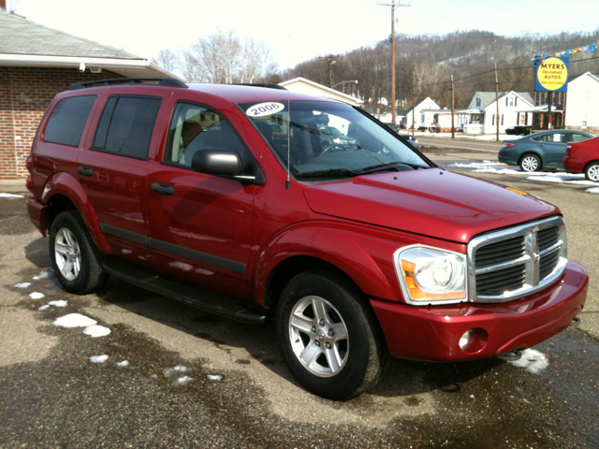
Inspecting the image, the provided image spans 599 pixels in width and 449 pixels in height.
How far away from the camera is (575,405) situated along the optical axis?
328 cm

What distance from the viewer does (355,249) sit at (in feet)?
9.71

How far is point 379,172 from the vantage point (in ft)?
12.2

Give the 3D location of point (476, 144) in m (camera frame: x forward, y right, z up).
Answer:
(46.03, 14.89, 6.72)

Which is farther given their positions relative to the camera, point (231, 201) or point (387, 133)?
point (387, 133)

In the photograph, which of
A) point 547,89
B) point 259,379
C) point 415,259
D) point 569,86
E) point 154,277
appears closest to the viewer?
point 415,259

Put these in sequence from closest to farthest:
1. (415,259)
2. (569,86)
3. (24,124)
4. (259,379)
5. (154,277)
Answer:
(415,259)
(259,379)
(154,277)
(24,124)
(569,86)

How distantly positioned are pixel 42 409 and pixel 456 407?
2.42 m

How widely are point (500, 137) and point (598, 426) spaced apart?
6349 cm

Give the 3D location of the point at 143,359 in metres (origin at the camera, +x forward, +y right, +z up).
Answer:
(3.83, -1.09, -0.94)

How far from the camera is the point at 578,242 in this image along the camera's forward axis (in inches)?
293

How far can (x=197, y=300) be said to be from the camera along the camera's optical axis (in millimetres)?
3834

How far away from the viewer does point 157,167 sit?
4133 millimetres

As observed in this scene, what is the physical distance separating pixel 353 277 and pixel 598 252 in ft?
17.3

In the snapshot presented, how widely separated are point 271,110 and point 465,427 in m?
2.40

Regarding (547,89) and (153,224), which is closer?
(153,224)

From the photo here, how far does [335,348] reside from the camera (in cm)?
324

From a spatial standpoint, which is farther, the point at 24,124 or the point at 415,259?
the point at 24,124

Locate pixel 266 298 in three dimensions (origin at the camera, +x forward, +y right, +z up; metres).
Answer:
(3.55, -0.22, -0.48)

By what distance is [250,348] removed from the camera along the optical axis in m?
4.09

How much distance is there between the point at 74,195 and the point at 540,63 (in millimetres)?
41390

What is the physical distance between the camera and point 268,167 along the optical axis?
3.52 meters

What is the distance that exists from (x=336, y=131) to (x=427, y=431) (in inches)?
85.6
